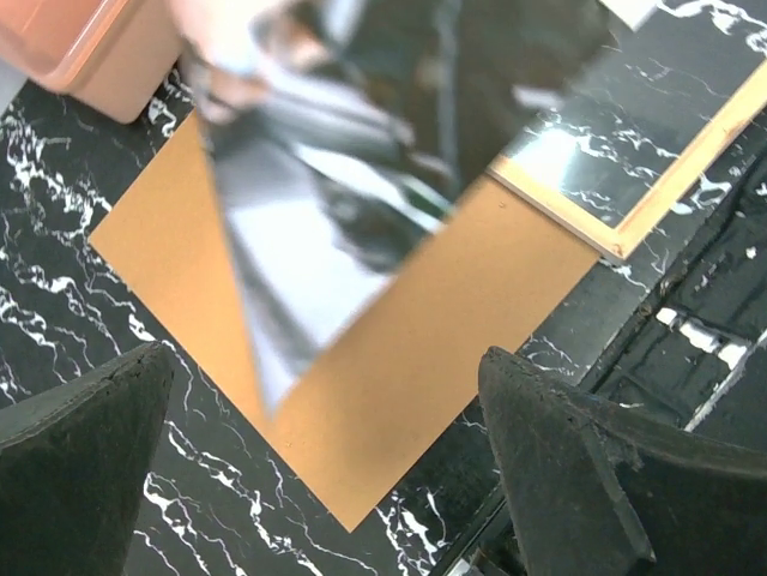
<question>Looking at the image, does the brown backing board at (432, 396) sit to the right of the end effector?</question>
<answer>yes</answer>
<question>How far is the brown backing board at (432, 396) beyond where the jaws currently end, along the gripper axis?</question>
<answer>12.6 cm</answer>
